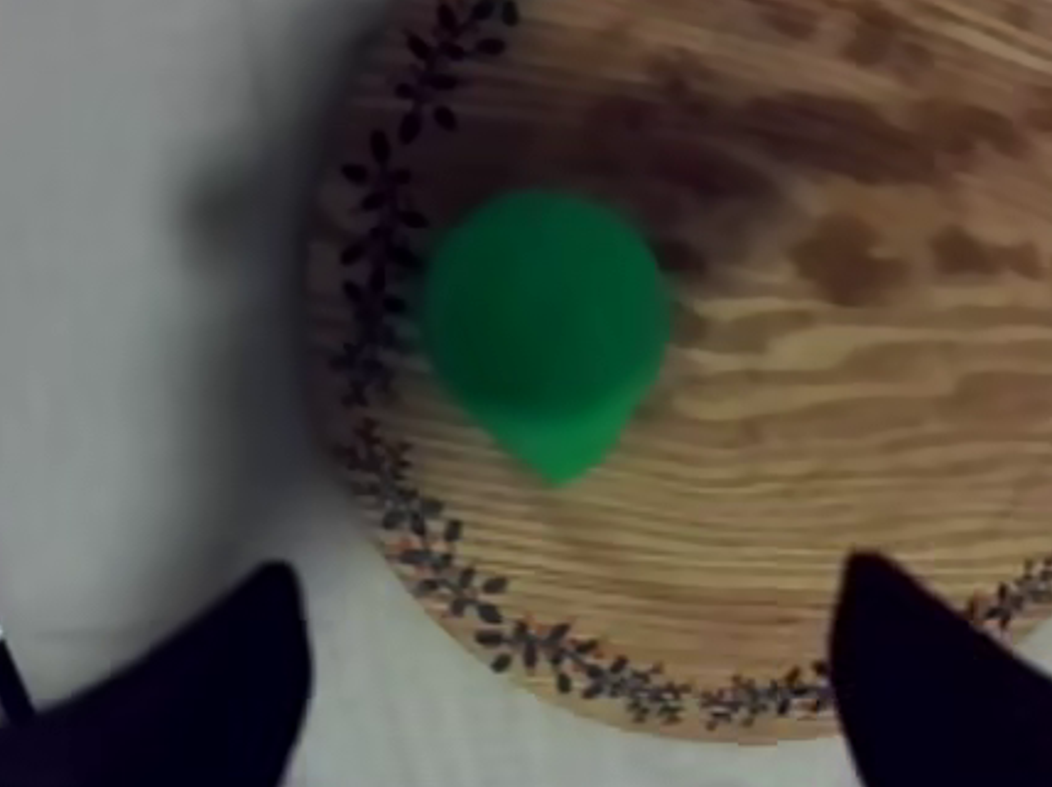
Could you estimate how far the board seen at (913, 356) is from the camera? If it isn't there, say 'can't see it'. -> roughly 0.292 meters
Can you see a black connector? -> no
